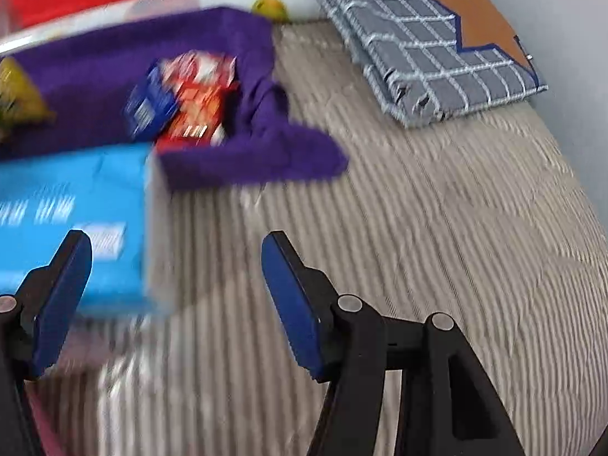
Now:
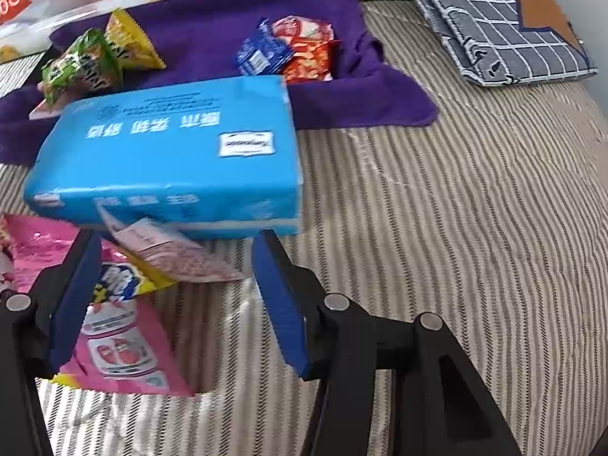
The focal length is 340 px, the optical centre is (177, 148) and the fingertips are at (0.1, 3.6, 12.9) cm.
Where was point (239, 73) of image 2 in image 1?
[121, 132]
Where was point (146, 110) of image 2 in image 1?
[10, 191]
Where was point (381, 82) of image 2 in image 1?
[274, 141]
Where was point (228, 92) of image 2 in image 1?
[87, 172]
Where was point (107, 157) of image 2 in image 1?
out of view
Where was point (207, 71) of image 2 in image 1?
[93, 127]
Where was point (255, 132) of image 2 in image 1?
[106, 223]
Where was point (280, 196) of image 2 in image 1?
[128, 295]
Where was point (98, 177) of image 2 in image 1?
out of view
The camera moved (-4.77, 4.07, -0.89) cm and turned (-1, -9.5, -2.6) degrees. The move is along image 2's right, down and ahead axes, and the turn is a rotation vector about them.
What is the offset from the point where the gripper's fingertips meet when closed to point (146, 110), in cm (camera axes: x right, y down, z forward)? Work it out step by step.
Match in image 1: (10, 191)
Lens distortion: too large to triangulate
Estimated depth ≈ 19.8 cm
Right of the camera = (x − centre x) × depth ÷ focal length = (146 − 177) × 19.8 ÷ 340 = -1.8 cm
Down from the camera = (y − centre y) × depth ÷ focal length = (110 − 148) × 19.8 ÷ 340 = -2.2 cm
Offset = (right, down, depth) − fingertips = (-1.8, -2.2, 19.8) − (0.1, 3.6, 12.9) = (-1.9, -5.8, 6.9) cm
If I closed now, would that point be between the fingertips? no
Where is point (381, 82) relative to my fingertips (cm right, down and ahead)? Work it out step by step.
Match in image 1: (274, 141)
Lens distortion: too large to triangulate
Estimated depth ≈ 20.1 cm
Right of the camera ≈ 14.1 cm
Down from the camera ≈ -4.6 cm
Offset = (right, down, depth) − fingertips = (14.1, -4.6, 20.1) − (0.1, 3.6, 12.9) = (14.0, -8.2, 7.2) cm
If I closed now, would that point be between the fingertips? no
